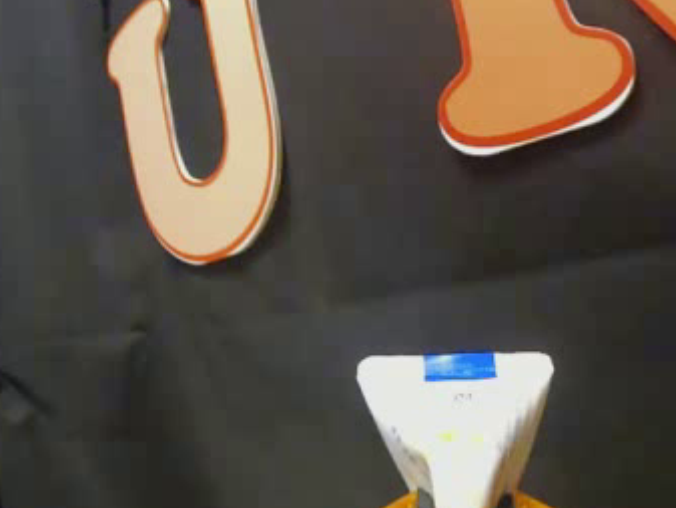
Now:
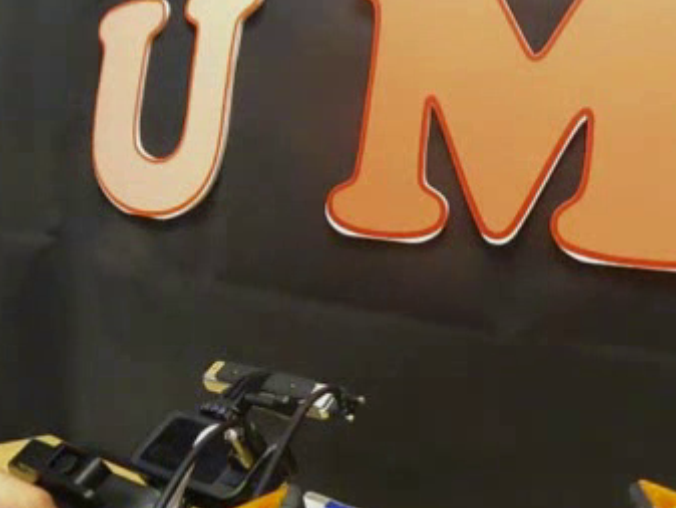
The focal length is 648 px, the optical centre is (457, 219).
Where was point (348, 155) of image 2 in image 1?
[447, 43]
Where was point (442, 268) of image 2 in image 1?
[653, 148]
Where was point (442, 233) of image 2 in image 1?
[635, 89]
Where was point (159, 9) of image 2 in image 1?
[157, 6]
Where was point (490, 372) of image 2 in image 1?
out of view
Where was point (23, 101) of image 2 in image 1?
[52, 178]
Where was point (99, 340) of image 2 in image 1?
[218, 439]
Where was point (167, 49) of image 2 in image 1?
[178, 42]
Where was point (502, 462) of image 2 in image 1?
out of view
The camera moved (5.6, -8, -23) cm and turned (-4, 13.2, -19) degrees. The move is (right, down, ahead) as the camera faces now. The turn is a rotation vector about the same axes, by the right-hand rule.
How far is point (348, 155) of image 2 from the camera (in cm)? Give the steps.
Match in image 1: (447, 43)
Lens distortion: too large to triangulate
Estimated depth: about 56.6 cm
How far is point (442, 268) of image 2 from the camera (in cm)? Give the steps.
Match in image 1: (653, 148)
Lens distortion: too large to triangulate
Estimated depth: about 53.4 cm
